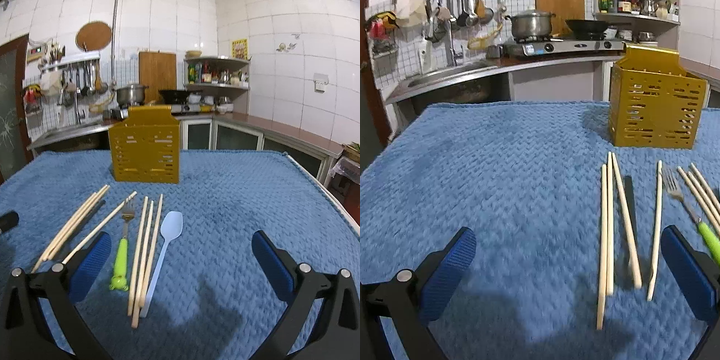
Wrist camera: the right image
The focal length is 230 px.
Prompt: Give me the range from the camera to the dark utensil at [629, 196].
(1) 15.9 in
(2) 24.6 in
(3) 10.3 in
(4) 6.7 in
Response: (3) 10.3 in

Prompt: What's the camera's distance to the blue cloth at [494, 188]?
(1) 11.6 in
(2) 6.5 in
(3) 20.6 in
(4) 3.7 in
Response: (1) 11.6 in

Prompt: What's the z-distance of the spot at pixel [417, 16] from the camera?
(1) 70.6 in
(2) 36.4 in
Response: (2) 36.4 in

